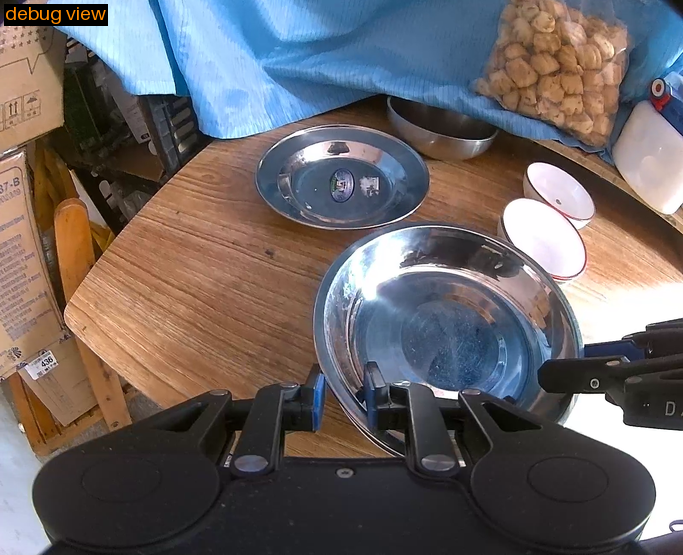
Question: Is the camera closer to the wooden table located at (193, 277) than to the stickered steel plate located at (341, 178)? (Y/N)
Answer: Y

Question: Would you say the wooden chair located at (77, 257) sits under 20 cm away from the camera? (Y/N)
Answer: N

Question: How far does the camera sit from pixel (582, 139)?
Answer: 25.2 cm

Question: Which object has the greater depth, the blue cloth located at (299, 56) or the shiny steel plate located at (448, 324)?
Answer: the blue cloth

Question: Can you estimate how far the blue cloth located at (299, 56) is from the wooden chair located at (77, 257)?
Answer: 35.2 cm

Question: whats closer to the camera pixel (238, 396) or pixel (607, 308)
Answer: pixel (238, 396)

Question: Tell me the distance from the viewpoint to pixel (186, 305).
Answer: 21.6 cm

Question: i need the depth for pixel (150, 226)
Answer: 25.4 cm

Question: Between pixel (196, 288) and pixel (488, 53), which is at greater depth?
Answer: pixel (488, 53)

